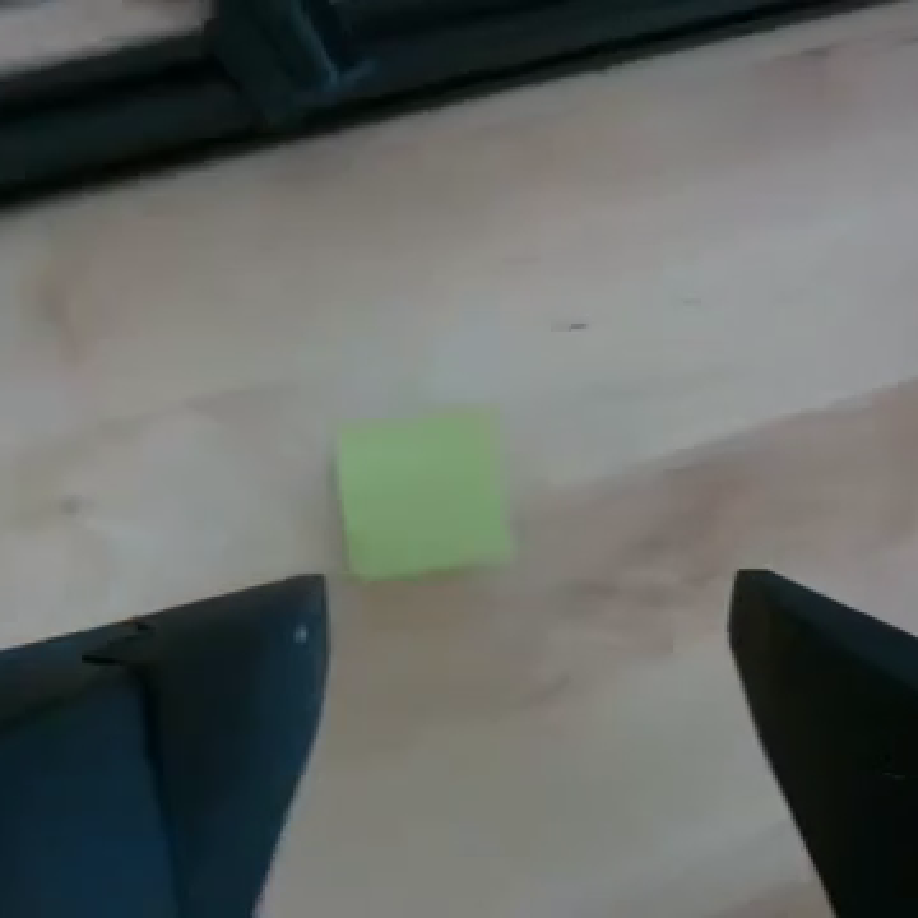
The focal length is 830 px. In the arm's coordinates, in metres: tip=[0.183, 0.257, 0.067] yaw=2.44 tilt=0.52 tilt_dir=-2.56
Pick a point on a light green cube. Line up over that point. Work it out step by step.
Light green cube: pixel (427, 498)
Spot straight below the gripper: (451, 602)
Gap right in the picture ~ -0.008 m
Gap up in the picture ~ 0.021 m
Picture right, in the arm's axes = (cos(yaw), sin(yaw)) = (cos(2.44), sin(2.44)) = (-0.764, 0.645)
Picture up, in the arm's axes = (-sin(yaw), cos(yaw)) = (-0.645, -0.764)
Move = gap right * picture right + gap up * picture up = -0.008 * (-0.764, 0.645) + 0.021 * (-0.645, -0.764) = (-0.007, -0.021) m
Target = tip + move = (0.183, 0.257) + (-0.007, -0.021) = (0.176, 0.236) m
Length of the move = sqrt((-0.007)**2 + (-0.021)**2) = 0.022 m
Lined up already (within 0.02 m)? 0.022 >= 0.02, so no
